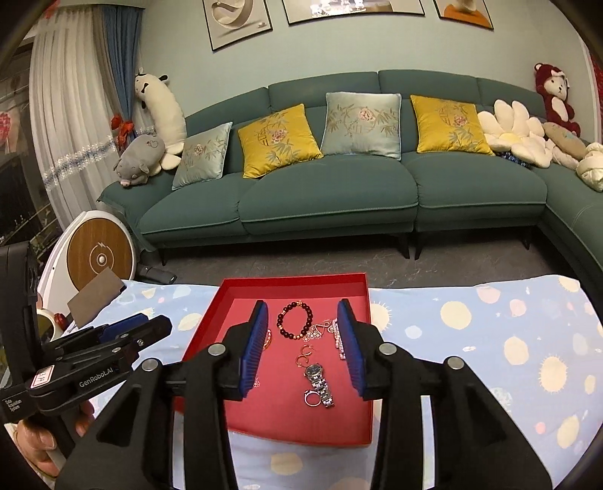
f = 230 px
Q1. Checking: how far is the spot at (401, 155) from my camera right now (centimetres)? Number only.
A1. 102.0

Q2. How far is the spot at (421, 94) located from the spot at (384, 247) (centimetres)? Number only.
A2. 94.7

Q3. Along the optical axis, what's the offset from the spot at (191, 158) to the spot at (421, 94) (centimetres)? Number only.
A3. -23.7

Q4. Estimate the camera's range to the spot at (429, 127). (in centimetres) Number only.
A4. 92.2

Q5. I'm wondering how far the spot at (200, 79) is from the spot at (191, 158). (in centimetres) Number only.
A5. 73.8

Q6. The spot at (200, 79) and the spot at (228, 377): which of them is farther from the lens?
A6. spot at (200, 79)

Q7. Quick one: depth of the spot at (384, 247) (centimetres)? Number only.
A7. 107.0

